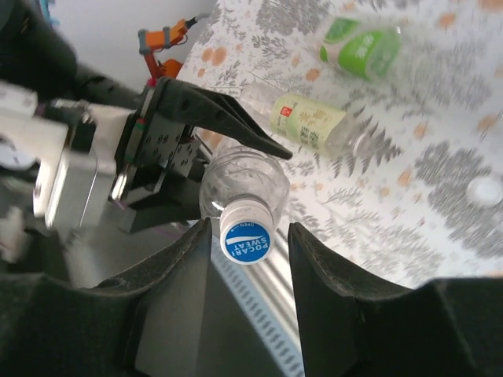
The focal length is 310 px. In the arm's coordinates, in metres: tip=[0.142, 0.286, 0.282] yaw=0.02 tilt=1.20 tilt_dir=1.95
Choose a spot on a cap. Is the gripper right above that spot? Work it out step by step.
Cap: at (246, 239)
Where the gripper would land: (268, 228)
Offset right in the picture ≈ -0.010 m
Offset up in the picture ≈ -0.006 m
Picture right, in the arm's axes = (cos(yaw), sin(yaw)) = (cos(0.02), sin(0.02)) = (1.000, 0.020)
Picture up, in the arm's axes = (-sin(yaw), cos(yaw)) = (-0.020, 1.000)
Move = offset right * picture right + offset up * picture up = -0.010 * (1.000, 0.020) + (-0.006) * (-0.020, 1.000) = (-0.010, -0.006) m
New position = tip + move = (0.142, 0.286) + (-0.010, -0.006) = (0.132, 0.280) m
Distance to move = sqrt((-0.010)^2 + (-0.006)^2) = 0.012 m
Lined up (within 0.02 m)? 0.012 < 0.02, so yes
